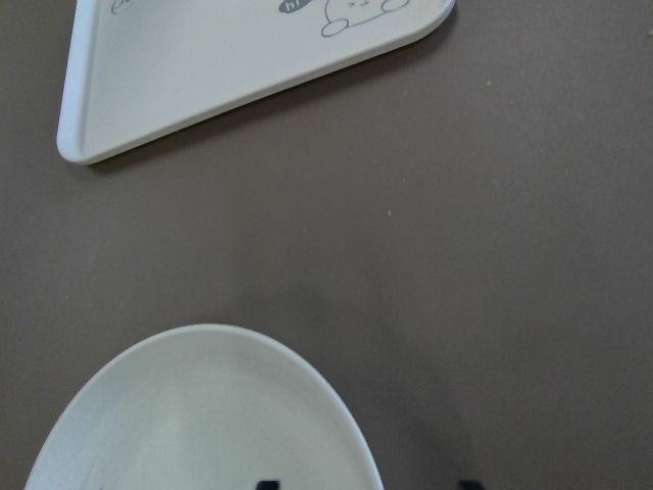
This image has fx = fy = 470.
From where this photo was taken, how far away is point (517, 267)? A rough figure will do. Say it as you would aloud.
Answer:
twenty-two centimetres
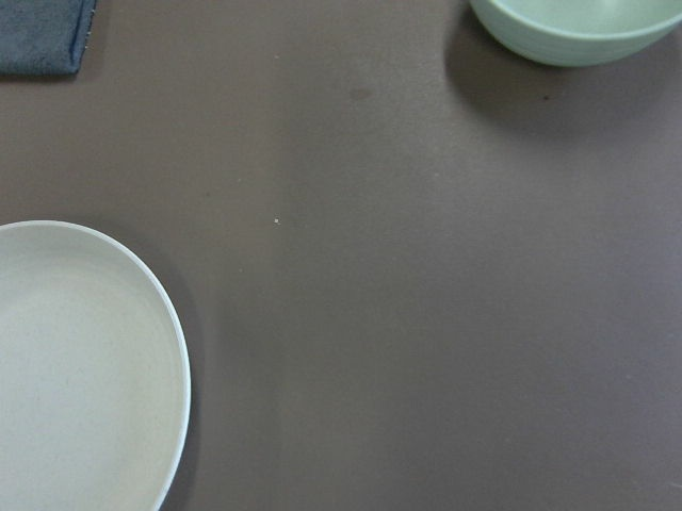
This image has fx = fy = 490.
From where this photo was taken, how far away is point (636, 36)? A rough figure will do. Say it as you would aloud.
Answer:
twenty-three centimetres
